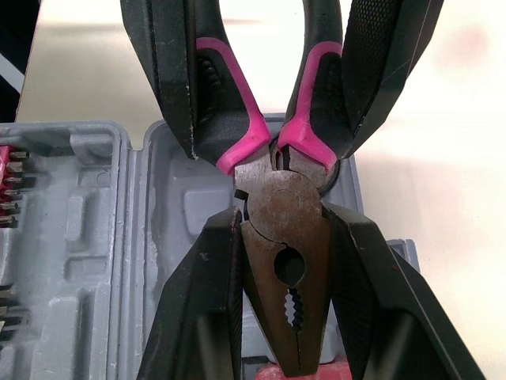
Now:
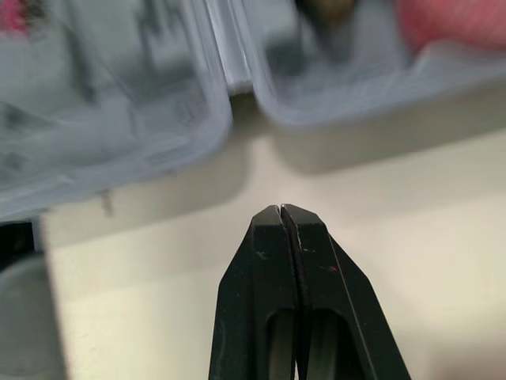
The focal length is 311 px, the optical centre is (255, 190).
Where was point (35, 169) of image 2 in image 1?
out of view
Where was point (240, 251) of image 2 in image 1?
on the gripper
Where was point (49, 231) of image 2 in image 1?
out of view
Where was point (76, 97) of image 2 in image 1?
out of view
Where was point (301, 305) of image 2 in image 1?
on the gripper
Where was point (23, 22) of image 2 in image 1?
out of view
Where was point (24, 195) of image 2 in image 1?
out of view
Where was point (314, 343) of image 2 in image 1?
on the gripper
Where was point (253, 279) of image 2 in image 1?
on the gripper
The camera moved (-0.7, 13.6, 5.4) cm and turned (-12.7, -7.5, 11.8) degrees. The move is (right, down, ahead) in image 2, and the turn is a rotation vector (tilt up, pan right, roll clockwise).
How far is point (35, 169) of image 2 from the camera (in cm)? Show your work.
Same point in image 1: out of view, so can't triangulate
Estimated depth ≈ 11.7 cm
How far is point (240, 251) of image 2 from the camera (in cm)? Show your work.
Same point in image 1: it moves with the camera, so can't triangulate
Estimated depth ≈ 7.2 cm
